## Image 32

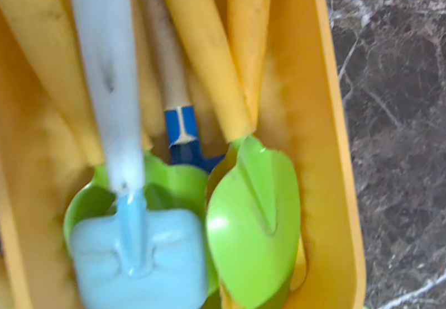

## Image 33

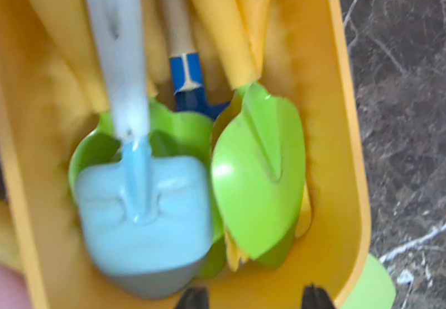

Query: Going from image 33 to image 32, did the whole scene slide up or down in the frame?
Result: down
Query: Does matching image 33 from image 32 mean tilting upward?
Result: no
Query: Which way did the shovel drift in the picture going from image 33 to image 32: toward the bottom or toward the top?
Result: toward the bottom
